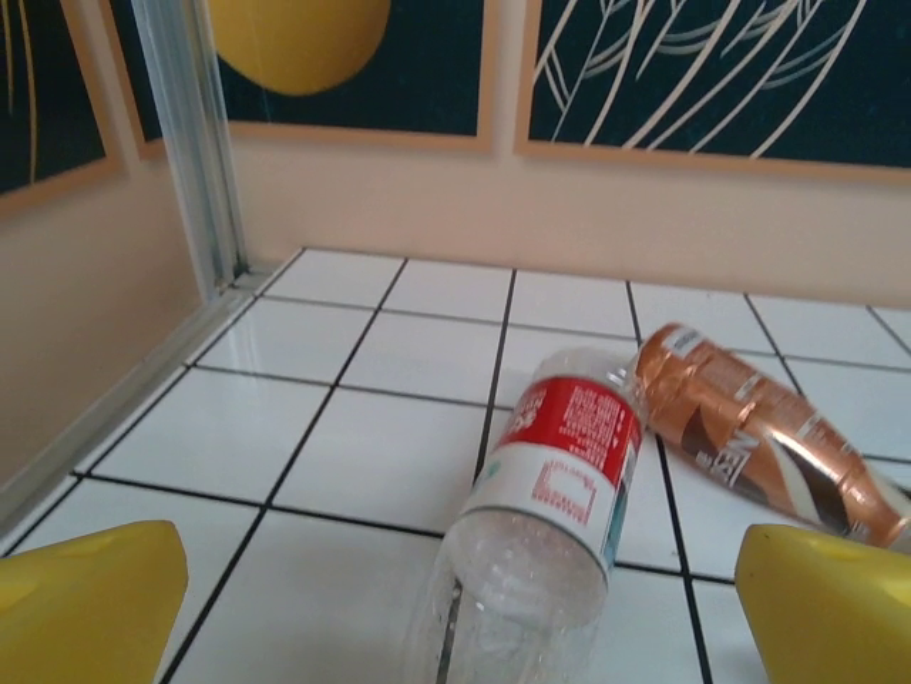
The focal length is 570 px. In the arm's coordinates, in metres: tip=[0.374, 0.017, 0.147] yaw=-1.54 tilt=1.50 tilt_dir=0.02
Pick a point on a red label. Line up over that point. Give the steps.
Red label: at (571, 456)
Where the gripper would land: below the image
Gap right in the image ≈ 0.048 m
Gap up in the image ≈ 0.106 m
Image right, in the arm's axes = (cos(yaw), sin(yaw)) = (cos(-1.54), sin(-1.54)) = (0.031, -1.000)
Image up, in the arm's axes = (-sin(yaw), cos(yaw)) = (1.000, 0.031)
Move = gap right × image right + gap up × image up = 0.048 × (0.031, -1.000) + 0.106 × (1.000, 0.031) = (0.107, -0.045) m
New position = tip + move = (0.374, 0.017) + (0.107, -0.045) = (0.481, -0.028) m
Length of the move = √(0.107² + (-0.045)²) = 0.116 m
Lined up before the move (within 0.02 m)? 0.116 ≥ 0.02, so no
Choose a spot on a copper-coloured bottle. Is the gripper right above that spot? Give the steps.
Copper-coloured bottle: at (753, 436)
Where the gripper would land: below the image
Gap right in the image ≈ 0.145 m
Gap up in the image ≈ 0.144 m
Image right, in the arm's axes = (cos(yaw), sin(yaw)) = (cos(-1.54), sin(-1.54)) = (0.031, -1.000)
Image up, in the arm's axes = (-sin(yaw), cos(yaw)) = (1.000, 0.031)
Move = gap right × image right + gap up × image up = 0.145 × (0.031, -1.000) + 0.144 × (1.000, 0.031) = (0.148, -0.141) m
New position = tip + move = (0.374, 0.017) + (0.148, -0.141) = (0.522, -0.124) m
Length of the move = √(0.148² + (-0.141)²) = 0.204 m
Lined up (within 0.02 m)? 0.204 ≥ 0.02, so no
